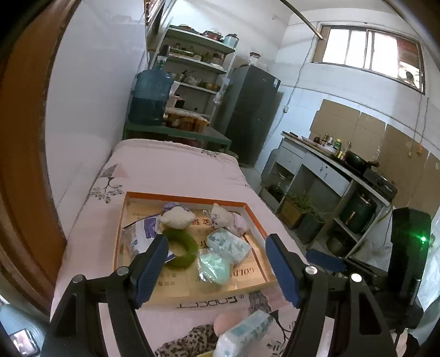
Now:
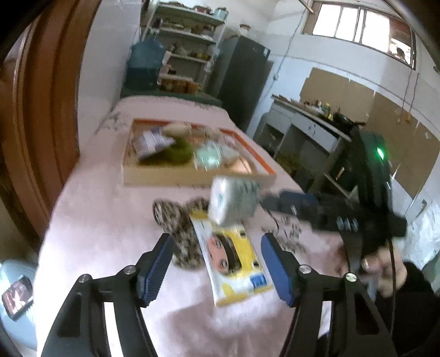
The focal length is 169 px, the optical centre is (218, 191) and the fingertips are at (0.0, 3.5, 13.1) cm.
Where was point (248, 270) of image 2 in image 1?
out of view
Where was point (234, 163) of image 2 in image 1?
[245, 258]
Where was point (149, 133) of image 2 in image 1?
[142, 227]
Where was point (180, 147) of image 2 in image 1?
[182, 244]
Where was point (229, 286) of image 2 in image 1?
out of view
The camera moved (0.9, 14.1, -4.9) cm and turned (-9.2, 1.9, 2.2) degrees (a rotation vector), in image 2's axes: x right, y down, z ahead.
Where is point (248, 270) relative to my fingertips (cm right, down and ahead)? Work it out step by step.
Match in image 1: out of view, so can't triangulate
Depth by eye ≈ 17.2 cm
Right of the camera ≈ 3.4 cm
Down from the camera ≈ 8.8 cm
From the fingertips = (right, down, depth) - fingertips = (3.4, 8.8, 17.2) - (0.0, 3.5, 13.1) = (3.4, 5.3, 4.1) cm
Is that point where the fingertips would close? no
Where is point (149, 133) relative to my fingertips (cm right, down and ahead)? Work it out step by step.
Match in image 1: (142, 227)
Lens distortion: too large to triangulate
Depth by eye ≈ 28.6 cm
Right of the camera ≈ -12.9 cm
Down from the camera ≈ -10.9 cm
From the fingertips = (right, down, depth) - fingertips = (-12.9, -10.9, 28.6) - (0.0, 3.5, 13.1) = (-12.9, -14.4, 15.5) cm
Is that point where the fingertips would close? no
